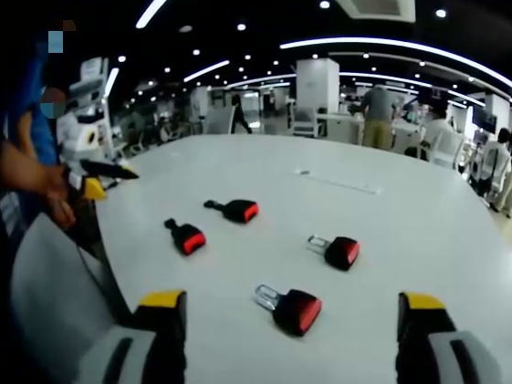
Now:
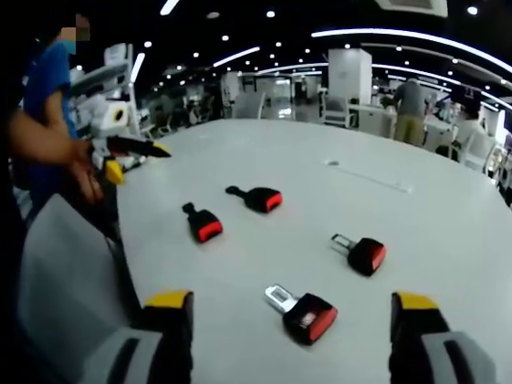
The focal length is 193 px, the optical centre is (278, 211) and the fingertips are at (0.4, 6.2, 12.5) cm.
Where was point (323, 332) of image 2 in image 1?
[312, 322]
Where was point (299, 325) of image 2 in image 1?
[288, 318]
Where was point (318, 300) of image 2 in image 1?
[302, 294]
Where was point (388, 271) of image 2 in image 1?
[364, 264]
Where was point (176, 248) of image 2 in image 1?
[162, 261]
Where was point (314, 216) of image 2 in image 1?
[290, 222]
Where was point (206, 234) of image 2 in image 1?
[191, 246]
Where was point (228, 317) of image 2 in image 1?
[220, 319]
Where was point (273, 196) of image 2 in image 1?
[250, 207]
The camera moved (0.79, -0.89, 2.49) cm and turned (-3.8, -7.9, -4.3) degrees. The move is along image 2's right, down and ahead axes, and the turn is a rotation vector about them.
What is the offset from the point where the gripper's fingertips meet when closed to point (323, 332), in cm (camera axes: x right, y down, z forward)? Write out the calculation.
Match in image 1: (312, 322)
Lens distortion: too large to triangulate
Estimated depth ≈ 17.8 cm
Right of the camera ≈ 5.0 cm
Down from the camera ≈ 13.4 cm
From the fingertips = (right, down, depth) - fingertips = (5.0, 13.4, 17.8) - (0.4, 6.2, 12.5) = (4.6, 7.2, 5.3) cm
Between the fingers? no
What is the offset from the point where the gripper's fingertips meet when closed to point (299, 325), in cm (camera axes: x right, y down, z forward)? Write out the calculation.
Match in image 1: (288, 318)
Lens distortion: too large to triangulate
Estimated depth ≈ 17.4 cm
Right of the camera ≈ 2.2 cm
Down from the camera ≈ 11.8 cm
From the fingertips = (right, down, depth) - fingertips = (2.2, 11.8, 17.4) - (0.4, 6.2, 12.5) = (1.8, 5.6, 4.9) cm
Between the fingers? no
